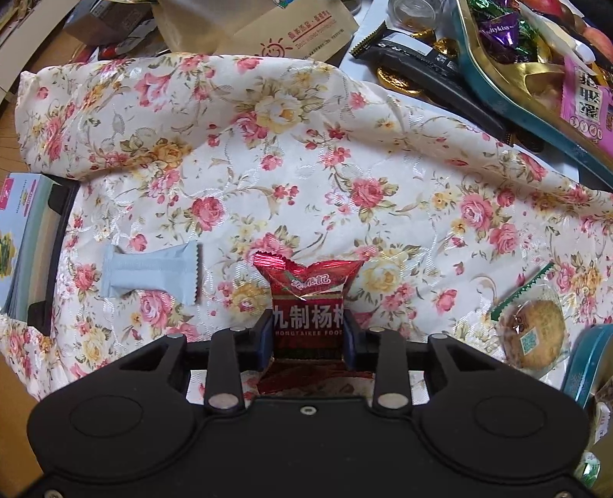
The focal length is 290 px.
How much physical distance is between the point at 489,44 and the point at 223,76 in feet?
0.590

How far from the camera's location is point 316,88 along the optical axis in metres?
0.157

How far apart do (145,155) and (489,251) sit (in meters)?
0.252

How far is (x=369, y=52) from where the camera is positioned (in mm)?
176

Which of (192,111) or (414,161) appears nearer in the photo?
(192,111)

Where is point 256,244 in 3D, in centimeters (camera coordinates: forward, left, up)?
(18.1, 3.1, 0.3)

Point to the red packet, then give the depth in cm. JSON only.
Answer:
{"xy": [309, 302], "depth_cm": 13.3}

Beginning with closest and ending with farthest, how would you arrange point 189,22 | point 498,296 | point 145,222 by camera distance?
1. point 189,22
2. point 498,296
3. point 145,222

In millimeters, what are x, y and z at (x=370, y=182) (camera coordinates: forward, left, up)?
(185, -42, 44)

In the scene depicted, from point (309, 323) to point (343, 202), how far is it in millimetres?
85

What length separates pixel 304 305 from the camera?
0.437ft

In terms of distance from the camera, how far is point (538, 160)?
0.157 meters

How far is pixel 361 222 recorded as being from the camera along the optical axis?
0.589ft

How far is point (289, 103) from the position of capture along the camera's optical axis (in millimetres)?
164

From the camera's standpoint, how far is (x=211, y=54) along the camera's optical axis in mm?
141

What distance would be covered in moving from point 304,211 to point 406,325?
0.096 meters

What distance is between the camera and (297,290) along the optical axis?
5.37 inches

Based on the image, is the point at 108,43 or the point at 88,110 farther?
the point at 108,43
